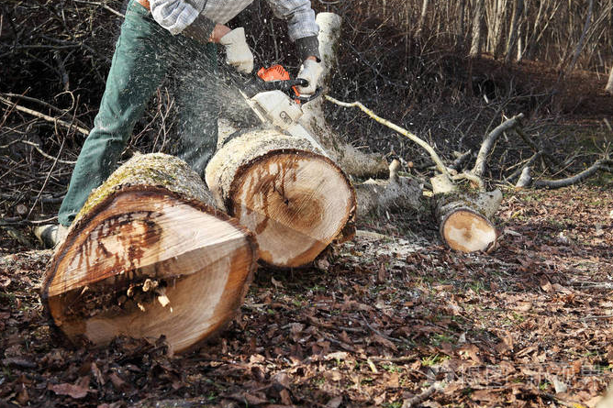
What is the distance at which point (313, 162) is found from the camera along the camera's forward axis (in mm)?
2538

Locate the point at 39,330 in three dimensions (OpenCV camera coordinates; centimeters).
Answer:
(-100, 47, 198)

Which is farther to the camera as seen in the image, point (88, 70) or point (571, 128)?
point (571, 128)

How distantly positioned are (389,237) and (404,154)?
2.80 meters

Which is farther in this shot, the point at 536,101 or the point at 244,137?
the point at 536,101

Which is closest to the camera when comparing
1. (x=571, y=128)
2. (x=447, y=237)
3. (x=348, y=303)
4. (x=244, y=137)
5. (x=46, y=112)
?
(x=348, y=303)

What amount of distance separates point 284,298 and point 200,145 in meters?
1.29

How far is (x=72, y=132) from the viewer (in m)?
3.92

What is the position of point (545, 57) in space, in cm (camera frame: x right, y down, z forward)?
(653, -401, 1432)

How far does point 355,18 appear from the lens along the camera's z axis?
8.02 meters

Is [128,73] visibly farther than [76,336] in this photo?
Yes

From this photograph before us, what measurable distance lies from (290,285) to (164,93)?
283 centimetres

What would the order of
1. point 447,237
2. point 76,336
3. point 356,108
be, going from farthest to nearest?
point 356,108 > point 447,237 > point 76,336

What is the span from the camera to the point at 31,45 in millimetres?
4612

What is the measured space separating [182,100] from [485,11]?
39.1ft

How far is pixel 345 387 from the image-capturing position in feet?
5.65

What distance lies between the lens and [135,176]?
194cm

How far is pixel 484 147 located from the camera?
213 inches

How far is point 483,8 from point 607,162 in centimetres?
704

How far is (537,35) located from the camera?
14.3 m

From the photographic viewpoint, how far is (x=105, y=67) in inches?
210

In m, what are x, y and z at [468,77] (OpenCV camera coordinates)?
(3.06, -2.40, 9.93)

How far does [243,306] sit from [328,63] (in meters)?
3.16
